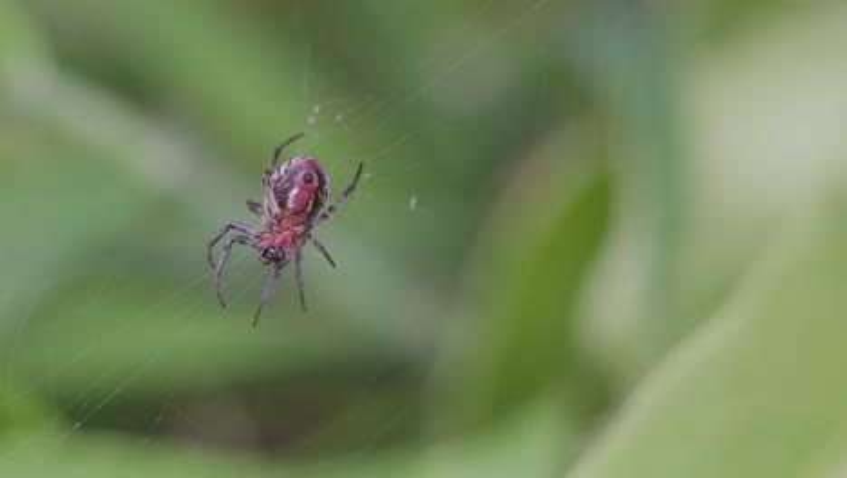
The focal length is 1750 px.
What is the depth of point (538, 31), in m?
0.162
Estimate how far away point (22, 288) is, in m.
0.126
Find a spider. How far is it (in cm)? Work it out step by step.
Location: (283, 219)
Endpoints: (225, 306), (319, 163)
Apparent size = √((319 − 225)² + (306 − 163)²) = 171 px
Real size ≈ 1.3 cm
Distance = focal length × real size ÷ apparent size = 1750 × 1.3 ÷ 171 = 13.3 cm
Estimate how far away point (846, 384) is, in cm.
10.7
